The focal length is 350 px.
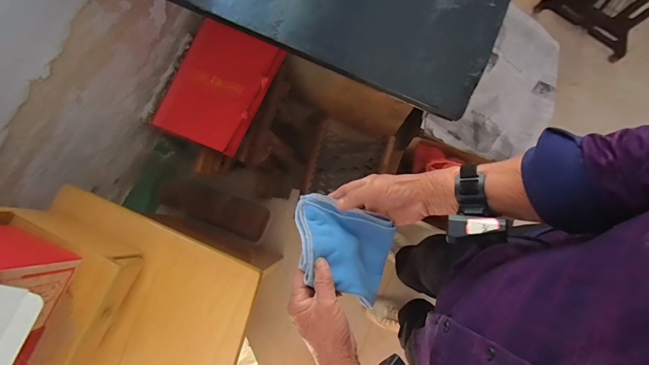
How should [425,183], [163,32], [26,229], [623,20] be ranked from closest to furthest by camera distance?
1. [425,183]
2. [26,229]
3. [163,32]
4. [623,20]

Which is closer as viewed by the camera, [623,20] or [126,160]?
[126,160]

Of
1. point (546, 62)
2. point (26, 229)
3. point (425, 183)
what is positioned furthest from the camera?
point (546, 62)

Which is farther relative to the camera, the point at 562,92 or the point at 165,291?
the point at 562,92

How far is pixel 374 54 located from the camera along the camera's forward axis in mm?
571

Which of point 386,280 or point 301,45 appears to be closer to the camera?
point 301,45

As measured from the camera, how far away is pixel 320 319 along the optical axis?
0.419 meters

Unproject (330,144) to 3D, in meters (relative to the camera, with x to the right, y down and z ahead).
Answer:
(0.018, -0.119, 1.086)

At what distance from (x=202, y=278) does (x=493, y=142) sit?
94.0 cm

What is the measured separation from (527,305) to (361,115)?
1.058 meters

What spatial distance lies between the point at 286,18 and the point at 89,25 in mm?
494

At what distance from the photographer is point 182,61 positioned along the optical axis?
109.7cm

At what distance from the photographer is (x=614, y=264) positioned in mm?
240

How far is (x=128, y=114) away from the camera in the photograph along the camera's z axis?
1009 millimetres

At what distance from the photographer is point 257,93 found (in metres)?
1.008

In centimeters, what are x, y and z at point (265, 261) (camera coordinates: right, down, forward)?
(-21.2, 28.3, 125.4)

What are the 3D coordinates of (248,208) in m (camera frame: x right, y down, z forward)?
(-0.280, 0.096, 1.287)

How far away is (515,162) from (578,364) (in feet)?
0.834

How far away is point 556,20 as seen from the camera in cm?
149.9

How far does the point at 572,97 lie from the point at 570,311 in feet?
5.251

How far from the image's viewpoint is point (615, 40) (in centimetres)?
146.8

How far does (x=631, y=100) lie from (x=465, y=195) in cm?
171.4

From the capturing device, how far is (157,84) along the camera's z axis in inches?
41.95
